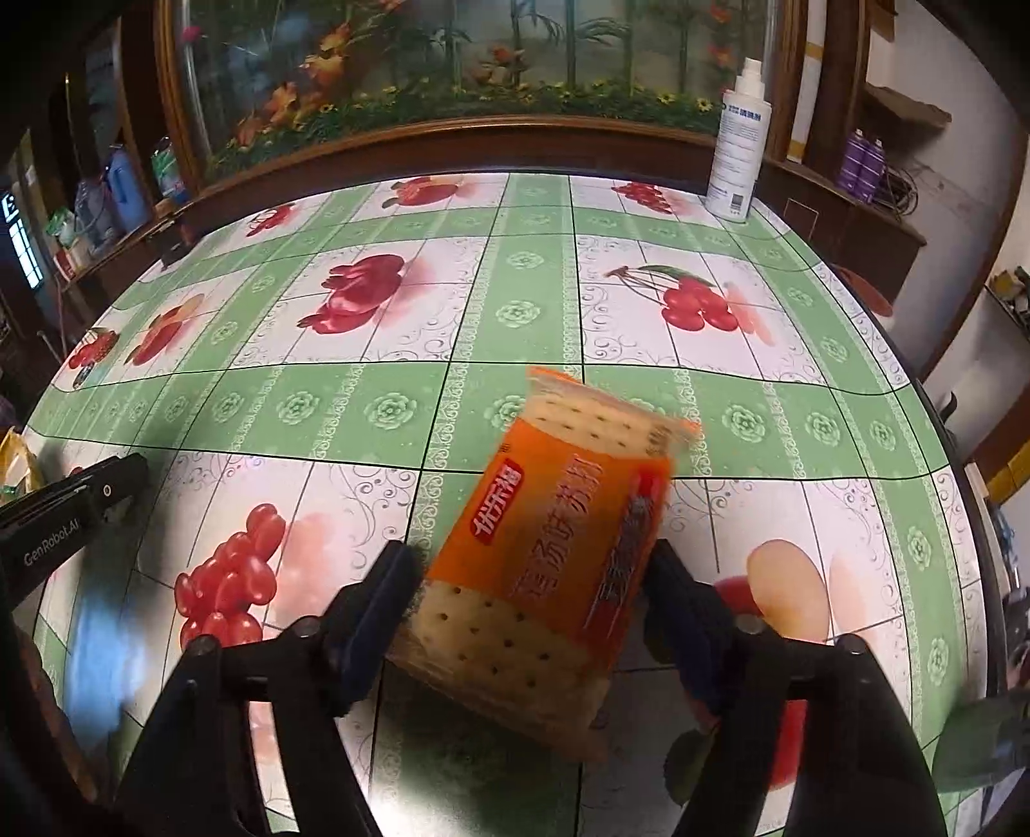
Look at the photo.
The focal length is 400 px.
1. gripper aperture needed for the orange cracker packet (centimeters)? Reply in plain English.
5.4 cm wide.
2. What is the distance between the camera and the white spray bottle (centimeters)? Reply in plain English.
Maybe 24.2 cm.
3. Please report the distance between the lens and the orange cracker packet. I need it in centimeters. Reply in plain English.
10.5 cm, roughly.
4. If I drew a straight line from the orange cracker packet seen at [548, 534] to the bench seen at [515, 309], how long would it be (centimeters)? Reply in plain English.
Just about 13.2 cm.
